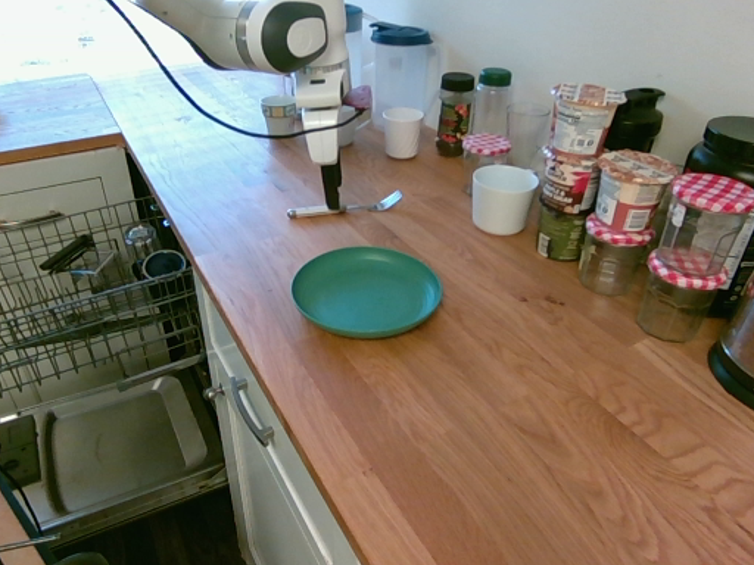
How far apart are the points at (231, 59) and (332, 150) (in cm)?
17.8
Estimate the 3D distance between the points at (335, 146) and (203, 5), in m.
0.248
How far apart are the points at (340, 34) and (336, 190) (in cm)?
22.4
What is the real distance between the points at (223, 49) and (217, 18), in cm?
3.8
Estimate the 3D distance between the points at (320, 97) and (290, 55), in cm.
7.7
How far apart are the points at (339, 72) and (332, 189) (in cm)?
17.2
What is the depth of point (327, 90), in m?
0.773
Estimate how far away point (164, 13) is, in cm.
69.3
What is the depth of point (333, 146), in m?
0.790
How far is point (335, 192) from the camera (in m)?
0.878
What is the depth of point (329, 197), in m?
0.886
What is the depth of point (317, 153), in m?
0.796
